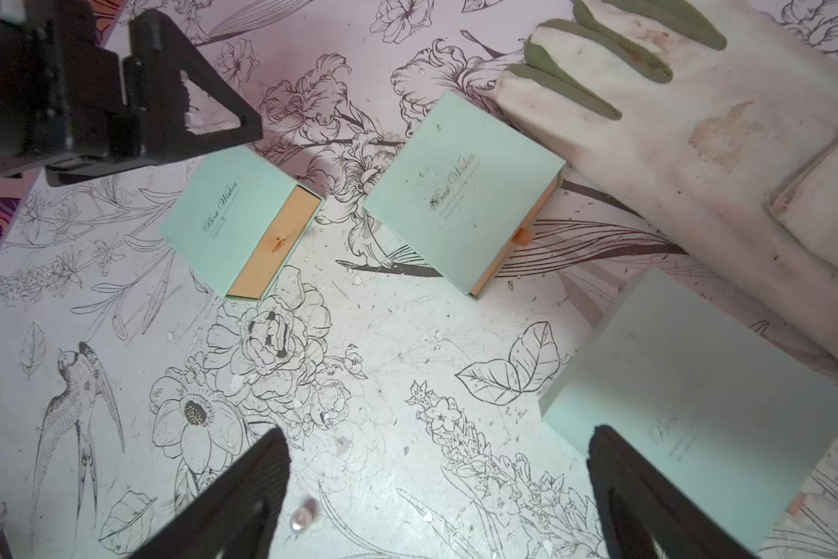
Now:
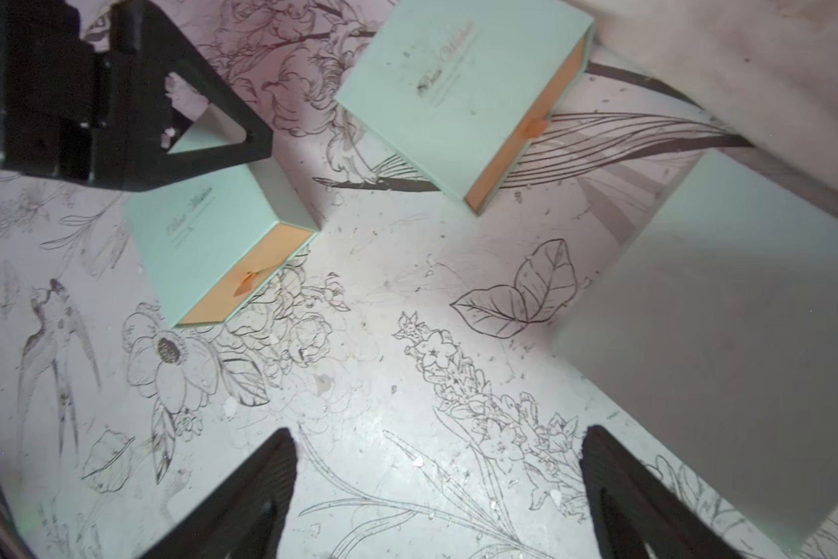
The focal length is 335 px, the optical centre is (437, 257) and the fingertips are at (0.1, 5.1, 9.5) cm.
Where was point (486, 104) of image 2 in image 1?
[485, 220]
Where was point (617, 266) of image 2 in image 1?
[589, 354]
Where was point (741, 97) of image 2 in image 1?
[677, 219]
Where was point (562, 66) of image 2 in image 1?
[543, 194]
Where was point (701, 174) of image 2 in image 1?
[648, 286]
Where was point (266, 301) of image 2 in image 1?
[291, 368]
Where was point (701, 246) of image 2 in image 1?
[650, 341]
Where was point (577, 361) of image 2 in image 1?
[561, 427]
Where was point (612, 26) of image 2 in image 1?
[580, 155]
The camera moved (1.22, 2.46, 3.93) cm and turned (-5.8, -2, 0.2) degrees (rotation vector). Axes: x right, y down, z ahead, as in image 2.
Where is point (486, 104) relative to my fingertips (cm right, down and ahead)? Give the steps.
Same point in image 1: (485, 220)
Lens distortion: small, but non-square pixels can throw off triangulation
Estimated depth ~ 15.1 cm
Right of the camera ~ 2.2 cm
Down from the camera ~ -6.4 cm
From the fingertips = (right, down, depth) - fingertips = (2.2, -6.4, 15.1) - (0.1, 5.1, 9.5) = (2.1, -11.5, 5.6) cm
Between the fingers? no
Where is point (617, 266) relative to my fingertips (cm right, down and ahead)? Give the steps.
Same point in image 1: (589, 354)
Lens distortion: small, but non-square pixels can throw off triangulation
Estimated depth ~ 12.8 cm
Right of the camera = (x - centre x) * depth / focal length = (617 - 437) * 12.8 / 335 = 6.9 cm
Down from the camera = (y - centre y) * depth / focal length = (266 - 257) * 12.8 / 335 = 0.3 cm
From the fingertips = (right, down, depth) - fingertips = (6.9, 0.3, 12.8) - (0.1, 5.1, 9.5) = (6.8, -4.8, 3.3) cm
Between the fingers? no
